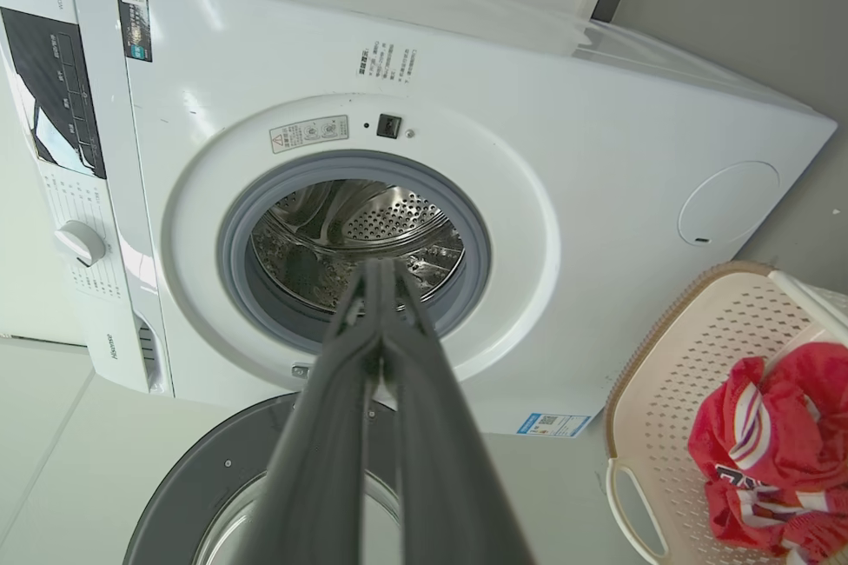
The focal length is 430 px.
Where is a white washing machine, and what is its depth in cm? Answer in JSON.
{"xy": [302, 127], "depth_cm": 43.3}
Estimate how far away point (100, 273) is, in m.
0.540
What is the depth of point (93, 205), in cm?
47.9
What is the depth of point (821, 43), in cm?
47.1
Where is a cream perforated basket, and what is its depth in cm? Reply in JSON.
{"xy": [746, 314], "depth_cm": 44.6}
